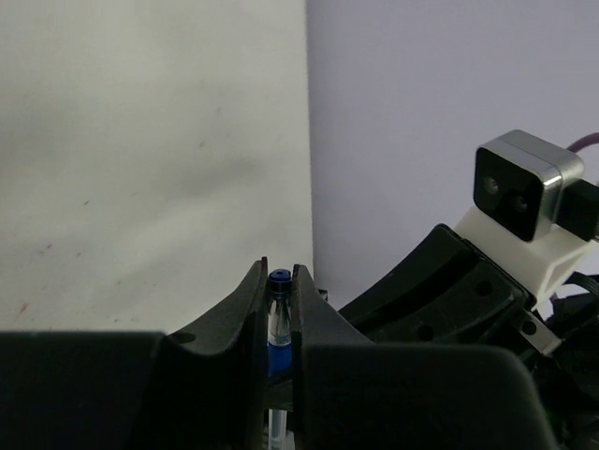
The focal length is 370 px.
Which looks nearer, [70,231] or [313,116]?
[70,231]

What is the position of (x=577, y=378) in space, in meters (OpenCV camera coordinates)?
(0.150, 0.081, 0.195)

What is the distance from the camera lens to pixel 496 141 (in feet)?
0.59

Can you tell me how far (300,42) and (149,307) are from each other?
476 mm

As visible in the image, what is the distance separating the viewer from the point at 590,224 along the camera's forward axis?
159mm

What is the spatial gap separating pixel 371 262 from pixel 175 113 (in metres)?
0.51

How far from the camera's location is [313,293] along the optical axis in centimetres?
10.8

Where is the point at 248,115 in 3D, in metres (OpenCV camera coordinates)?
(-0.063, -0.142, 0.467)

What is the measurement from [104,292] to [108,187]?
0.272ft

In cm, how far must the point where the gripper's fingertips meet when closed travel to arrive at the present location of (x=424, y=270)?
7.8

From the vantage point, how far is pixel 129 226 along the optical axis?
309 mm

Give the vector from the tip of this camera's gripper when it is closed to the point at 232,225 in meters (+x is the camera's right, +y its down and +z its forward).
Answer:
(-0.075, -0.020, 0.303)

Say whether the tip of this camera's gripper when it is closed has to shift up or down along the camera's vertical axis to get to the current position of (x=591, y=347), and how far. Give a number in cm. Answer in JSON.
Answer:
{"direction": "down", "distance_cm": 4.6}

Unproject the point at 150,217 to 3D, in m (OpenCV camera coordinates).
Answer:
(-0.133, -0.009, 0.329)

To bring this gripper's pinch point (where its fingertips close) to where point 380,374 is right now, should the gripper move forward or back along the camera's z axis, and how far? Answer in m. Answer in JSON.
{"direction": "back", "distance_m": 0.117}

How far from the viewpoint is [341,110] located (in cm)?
68.0

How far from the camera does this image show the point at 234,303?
0.10m

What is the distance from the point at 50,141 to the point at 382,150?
1.778 ft

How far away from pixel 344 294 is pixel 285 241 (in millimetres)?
253

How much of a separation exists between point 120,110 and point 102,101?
1.6 centimetres

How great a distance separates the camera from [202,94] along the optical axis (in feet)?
1.25

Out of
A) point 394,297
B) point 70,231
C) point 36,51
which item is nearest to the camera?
point 394,297

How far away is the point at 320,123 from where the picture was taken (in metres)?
0.70

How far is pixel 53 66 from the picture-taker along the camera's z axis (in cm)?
24.2

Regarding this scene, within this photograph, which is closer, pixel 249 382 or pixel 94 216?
pixel 249 382

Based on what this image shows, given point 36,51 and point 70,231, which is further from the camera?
point 70,231

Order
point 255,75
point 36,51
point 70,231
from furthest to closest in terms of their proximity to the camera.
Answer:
point 255,75 → point 70,231 → point 36,51
